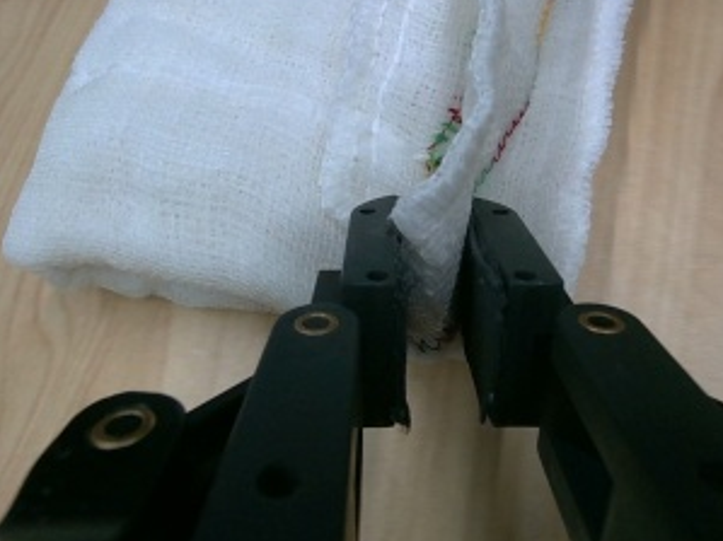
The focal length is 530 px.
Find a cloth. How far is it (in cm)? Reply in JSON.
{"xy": [286, 95], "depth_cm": 12.7}
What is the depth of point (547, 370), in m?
0.079
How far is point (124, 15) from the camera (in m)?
0.146
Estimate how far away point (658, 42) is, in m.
0.130
